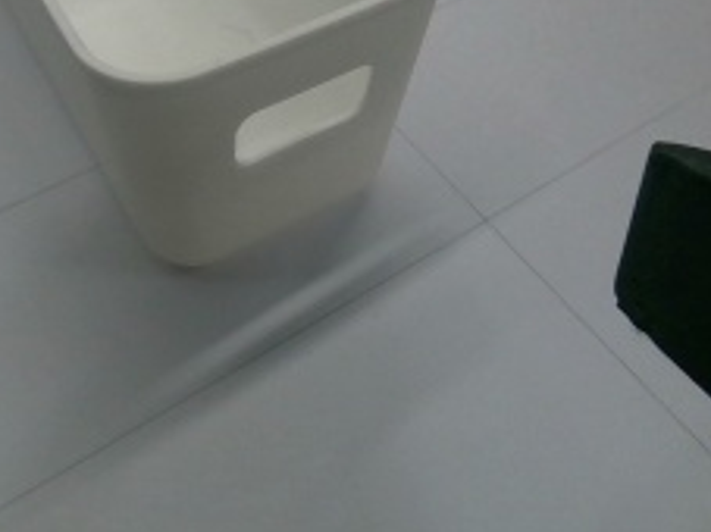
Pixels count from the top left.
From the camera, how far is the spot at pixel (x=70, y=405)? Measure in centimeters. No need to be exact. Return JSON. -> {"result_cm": 19}
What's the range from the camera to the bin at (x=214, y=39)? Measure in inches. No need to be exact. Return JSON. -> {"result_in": 11}
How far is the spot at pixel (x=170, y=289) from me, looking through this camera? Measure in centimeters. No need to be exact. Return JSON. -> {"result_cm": 21}
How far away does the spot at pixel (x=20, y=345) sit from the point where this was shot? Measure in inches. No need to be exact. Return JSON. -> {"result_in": 8}
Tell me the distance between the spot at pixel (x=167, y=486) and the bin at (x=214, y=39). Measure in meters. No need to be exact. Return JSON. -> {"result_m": 0.18}
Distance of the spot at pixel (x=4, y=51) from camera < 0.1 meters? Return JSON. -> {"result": false}
